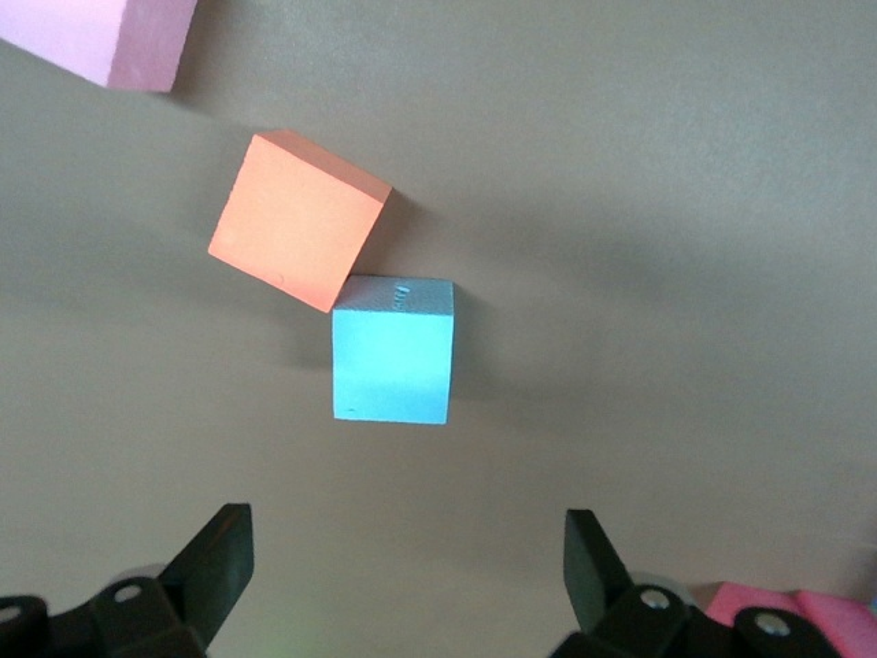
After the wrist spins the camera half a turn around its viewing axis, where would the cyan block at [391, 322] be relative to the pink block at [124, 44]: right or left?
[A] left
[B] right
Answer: A
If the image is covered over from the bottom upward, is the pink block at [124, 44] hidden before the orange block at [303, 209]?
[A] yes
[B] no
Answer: B
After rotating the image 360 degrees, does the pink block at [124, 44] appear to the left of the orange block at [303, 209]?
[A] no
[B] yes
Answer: B
